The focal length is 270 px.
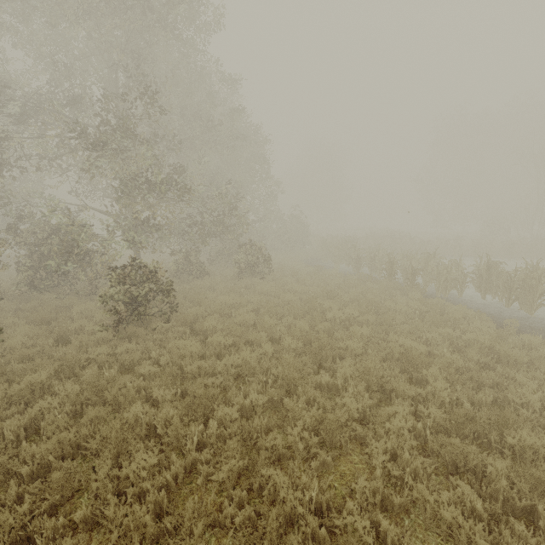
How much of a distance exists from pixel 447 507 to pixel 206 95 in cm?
1956

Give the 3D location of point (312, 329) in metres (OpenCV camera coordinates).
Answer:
(1.27, 1.82, 8.76)

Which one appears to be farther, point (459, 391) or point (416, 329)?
point (416, 329)

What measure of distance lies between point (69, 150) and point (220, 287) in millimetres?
9413

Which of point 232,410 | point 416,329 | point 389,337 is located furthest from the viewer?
point 416,329

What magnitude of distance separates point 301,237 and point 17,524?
2651 centimetres

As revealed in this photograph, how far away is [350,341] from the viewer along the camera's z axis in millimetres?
7066

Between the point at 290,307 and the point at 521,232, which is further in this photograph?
the point at 521,232

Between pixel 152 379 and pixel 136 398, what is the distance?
1.11 m

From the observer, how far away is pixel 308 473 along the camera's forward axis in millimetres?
4035

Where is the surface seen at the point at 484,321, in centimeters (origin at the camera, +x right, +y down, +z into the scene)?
(680, 157, 872)

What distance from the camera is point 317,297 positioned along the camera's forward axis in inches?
428

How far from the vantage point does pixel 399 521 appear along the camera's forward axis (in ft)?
11.3

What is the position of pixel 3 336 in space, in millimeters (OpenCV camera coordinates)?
(-7545, 1805, 7652)

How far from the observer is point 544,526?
3.24 m

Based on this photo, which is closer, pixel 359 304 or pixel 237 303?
pixel 359 304

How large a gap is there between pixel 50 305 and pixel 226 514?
11.0 meters

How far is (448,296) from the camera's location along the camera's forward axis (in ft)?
42.0

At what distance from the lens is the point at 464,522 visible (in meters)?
2.97

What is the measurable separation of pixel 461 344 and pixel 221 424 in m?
6.73

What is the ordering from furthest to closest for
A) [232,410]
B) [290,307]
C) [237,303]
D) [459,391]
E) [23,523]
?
[237,303] > [290,307] > [459,391] > [232,410] > [23,523]

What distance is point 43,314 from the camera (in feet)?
30.9

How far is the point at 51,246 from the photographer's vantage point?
12180 mm
